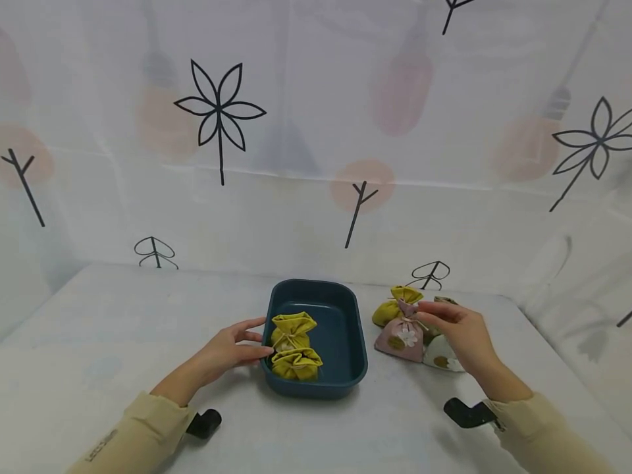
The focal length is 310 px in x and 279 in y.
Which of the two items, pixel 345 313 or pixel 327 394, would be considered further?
pixel 345 313

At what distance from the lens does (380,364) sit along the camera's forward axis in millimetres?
549

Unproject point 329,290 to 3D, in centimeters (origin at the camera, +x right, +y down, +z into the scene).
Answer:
(2.7, 12.3, 64.5)

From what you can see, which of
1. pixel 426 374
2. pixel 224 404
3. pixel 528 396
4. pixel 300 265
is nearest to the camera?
pixel 528 396

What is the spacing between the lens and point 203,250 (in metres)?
0.671

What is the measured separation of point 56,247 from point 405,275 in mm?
757

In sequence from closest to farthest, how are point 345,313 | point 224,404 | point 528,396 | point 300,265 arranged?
point 528,396 → point 224,404 → point 345,313 → point 300,265

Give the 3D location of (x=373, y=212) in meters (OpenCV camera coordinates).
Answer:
(0.112, -0.053, 0.608)

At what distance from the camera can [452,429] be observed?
45.6cm

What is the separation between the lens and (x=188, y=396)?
15.25 inches

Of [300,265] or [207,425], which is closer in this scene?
[207,425]

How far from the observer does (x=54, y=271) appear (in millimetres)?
637

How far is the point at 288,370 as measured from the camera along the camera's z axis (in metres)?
0.448

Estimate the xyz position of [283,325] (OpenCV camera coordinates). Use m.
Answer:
(-0.052, 0.154, 0.480)

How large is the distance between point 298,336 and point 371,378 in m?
0.146

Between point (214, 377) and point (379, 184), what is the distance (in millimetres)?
432

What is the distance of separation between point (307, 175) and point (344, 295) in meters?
0.279

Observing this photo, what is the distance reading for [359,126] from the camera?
19.73 inches

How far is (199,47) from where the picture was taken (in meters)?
0.435

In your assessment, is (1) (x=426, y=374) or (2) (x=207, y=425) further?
(1) (x=426, y=374)

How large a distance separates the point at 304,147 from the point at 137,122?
28.2 centimetres

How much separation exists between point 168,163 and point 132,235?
217 millimetres

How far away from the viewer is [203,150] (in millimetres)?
525
